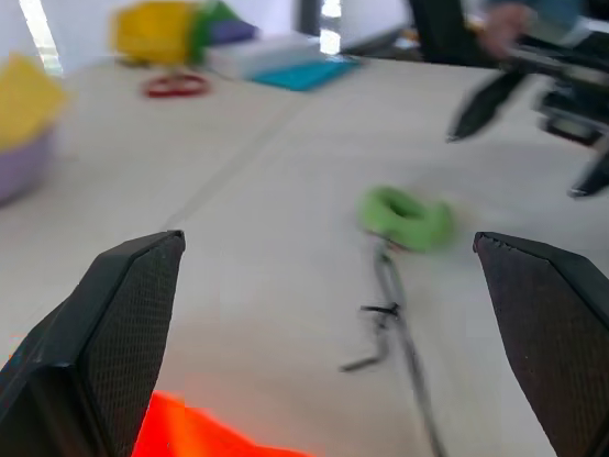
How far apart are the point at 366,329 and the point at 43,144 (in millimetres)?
312

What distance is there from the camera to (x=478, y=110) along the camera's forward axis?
301mm

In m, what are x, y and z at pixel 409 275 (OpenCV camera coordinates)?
(0.066, 0.030, 0.279)

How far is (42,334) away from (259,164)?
353mm

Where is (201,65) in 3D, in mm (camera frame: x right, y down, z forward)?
(-168, -267, 693)

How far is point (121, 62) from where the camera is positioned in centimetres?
70.2

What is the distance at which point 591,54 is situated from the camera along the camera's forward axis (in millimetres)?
238

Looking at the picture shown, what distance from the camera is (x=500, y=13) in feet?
2.808

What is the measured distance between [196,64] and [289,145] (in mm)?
358

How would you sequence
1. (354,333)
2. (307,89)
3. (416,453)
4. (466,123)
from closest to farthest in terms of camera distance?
(416,453) → (354,333) → (466,123) → (307,89)

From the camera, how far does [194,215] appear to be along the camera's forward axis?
33.6 cm

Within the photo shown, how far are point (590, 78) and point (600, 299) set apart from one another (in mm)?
227

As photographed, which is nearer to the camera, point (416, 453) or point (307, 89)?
point (416, 453)

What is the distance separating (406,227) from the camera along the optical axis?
0.308 m

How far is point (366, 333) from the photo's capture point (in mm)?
242

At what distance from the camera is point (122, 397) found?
68 mm

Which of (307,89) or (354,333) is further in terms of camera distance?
(307,89)

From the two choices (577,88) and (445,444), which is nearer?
(445,444)

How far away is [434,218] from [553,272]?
0.247 meters

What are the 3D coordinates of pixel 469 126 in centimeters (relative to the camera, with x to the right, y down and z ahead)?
(11.7, -7.3, 30.9)

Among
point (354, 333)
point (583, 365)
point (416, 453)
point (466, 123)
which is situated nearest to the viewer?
point (583, 365)

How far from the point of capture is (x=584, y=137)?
255 mm

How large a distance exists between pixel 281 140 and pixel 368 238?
18.7cm
